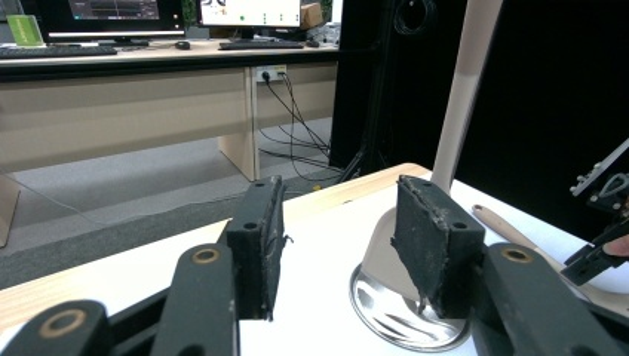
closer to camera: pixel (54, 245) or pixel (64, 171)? Pixel (54, 245) is closer.
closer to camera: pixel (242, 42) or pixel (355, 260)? Pixel (355, 260) is closer.
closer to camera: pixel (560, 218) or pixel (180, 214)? Pixel (560, 218) is closer.
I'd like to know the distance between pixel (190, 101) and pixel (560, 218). I get 155 cm.
